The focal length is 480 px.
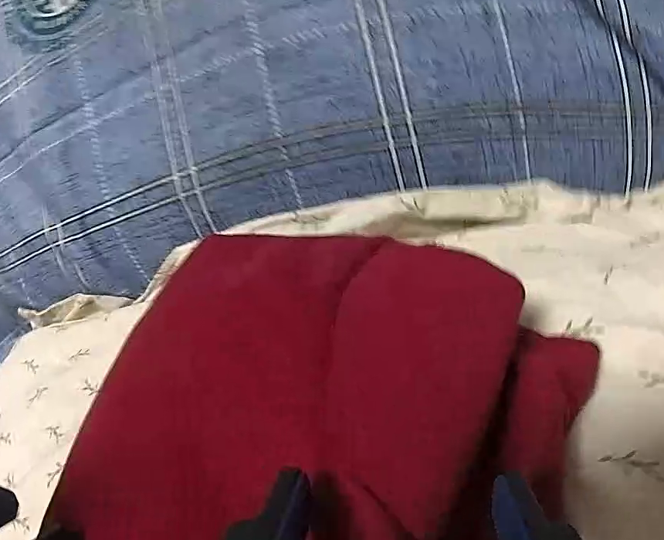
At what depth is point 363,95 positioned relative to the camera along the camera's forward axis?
0.914 feet

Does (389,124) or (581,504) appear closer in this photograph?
(581,504)

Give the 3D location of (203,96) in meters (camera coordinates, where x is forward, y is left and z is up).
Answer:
(0.300, 0.089, 0.120)

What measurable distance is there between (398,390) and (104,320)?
29.5 centimetres

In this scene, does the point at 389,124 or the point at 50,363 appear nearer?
the point at 389,124

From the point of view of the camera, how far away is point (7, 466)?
0.253 m

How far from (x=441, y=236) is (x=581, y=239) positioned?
85mm

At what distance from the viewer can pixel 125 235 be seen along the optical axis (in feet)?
1.143

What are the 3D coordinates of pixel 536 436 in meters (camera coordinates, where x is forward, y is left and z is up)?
(0.139, -0.067, -0.054)

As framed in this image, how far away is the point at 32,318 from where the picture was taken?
0.393 meters

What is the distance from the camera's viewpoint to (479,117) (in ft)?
0.877

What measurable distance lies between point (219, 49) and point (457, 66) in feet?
0.499

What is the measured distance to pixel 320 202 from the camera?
0.309m

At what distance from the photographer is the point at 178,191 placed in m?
0.326

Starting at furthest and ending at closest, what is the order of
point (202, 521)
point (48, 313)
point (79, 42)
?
point (48, 313), point (79, 42), point (202, 521)

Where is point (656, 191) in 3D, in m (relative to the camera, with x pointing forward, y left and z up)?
(0.245, -0.199, 0.059)

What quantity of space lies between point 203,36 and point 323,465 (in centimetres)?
28.1

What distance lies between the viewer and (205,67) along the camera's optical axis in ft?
0.962

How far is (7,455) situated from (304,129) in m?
0.304

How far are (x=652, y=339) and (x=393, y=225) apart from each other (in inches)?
6.52

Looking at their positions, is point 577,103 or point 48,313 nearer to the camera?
point 577,103

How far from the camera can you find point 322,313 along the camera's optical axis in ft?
0.561

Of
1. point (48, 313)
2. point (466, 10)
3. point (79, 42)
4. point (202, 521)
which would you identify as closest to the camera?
point (202, 521)
